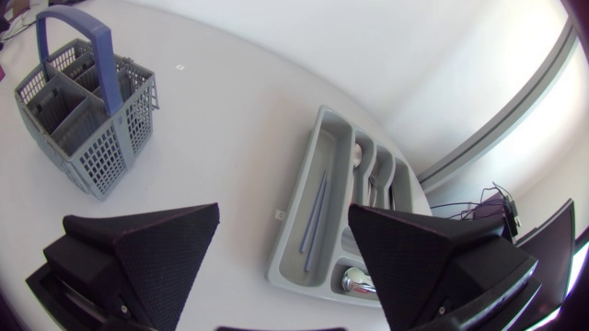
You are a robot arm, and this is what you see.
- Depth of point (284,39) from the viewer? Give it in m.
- 0.580 meters.
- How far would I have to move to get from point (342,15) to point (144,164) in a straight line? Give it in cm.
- 60.5 centimeters.
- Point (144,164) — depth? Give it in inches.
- 10.1 inches.
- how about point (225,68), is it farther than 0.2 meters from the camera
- Yes.
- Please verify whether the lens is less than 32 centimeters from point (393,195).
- No.
